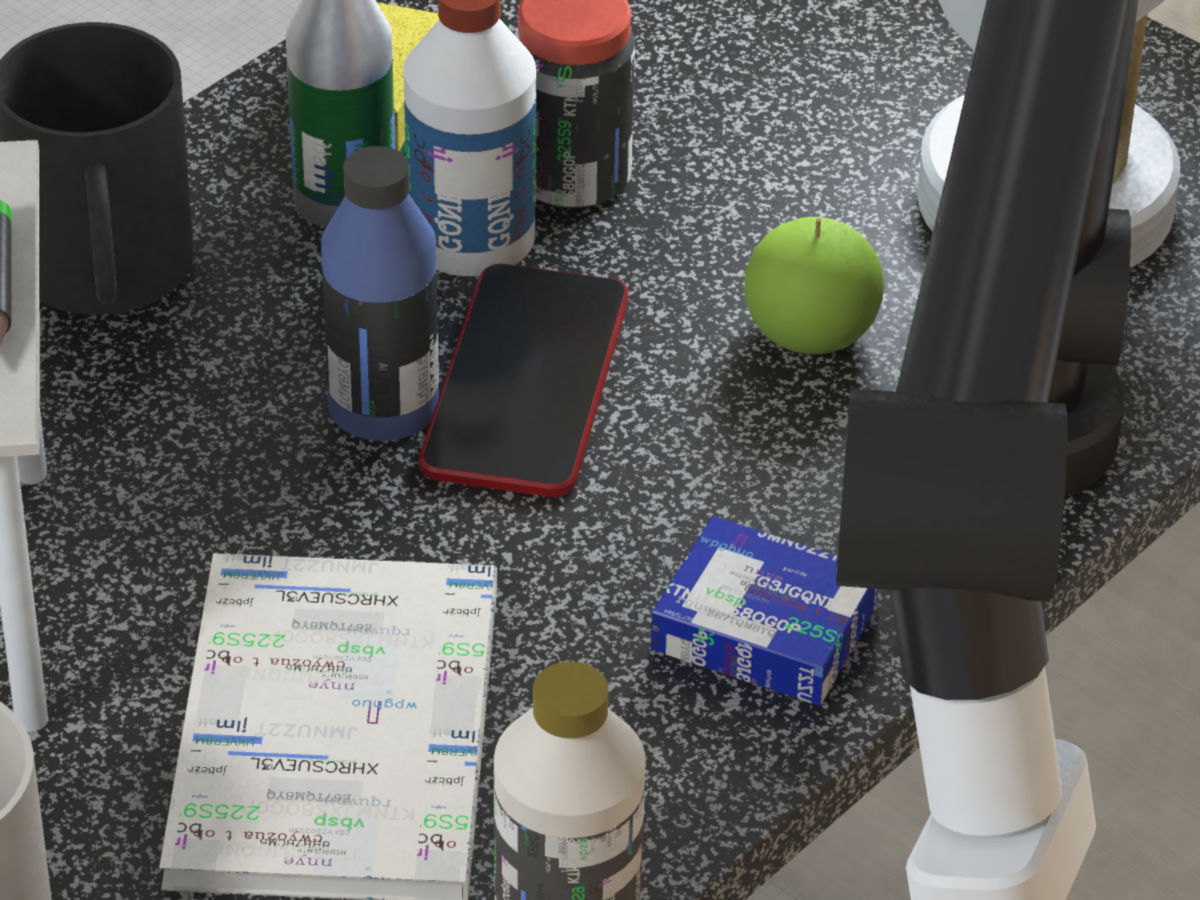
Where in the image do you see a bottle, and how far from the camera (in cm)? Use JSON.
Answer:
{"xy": [472, 137], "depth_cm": 186.3}

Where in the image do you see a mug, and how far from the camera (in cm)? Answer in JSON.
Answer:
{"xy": [104, 177], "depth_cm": 182.5}

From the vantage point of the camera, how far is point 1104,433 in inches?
70.74

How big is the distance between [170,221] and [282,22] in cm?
167.3

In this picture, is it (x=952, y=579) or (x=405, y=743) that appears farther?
(x=405, y=743)

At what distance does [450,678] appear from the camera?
1698mm

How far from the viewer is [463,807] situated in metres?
1.642

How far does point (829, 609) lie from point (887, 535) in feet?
1.192

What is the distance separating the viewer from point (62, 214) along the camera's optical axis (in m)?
1.855

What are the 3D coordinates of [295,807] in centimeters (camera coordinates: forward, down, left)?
(164.1, 15.2, 13.0)

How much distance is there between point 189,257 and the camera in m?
1.918

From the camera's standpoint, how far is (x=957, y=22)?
1865 mm

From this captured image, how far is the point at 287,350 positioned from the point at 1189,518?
647mm

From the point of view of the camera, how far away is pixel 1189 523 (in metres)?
2.280

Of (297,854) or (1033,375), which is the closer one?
(1033,375)

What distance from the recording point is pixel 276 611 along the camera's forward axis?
1.727m

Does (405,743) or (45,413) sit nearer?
(405,743)

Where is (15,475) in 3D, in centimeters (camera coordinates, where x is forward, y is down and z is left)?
(159.1, 1.1, 24.2)

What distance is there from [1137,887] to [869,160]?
695 mm
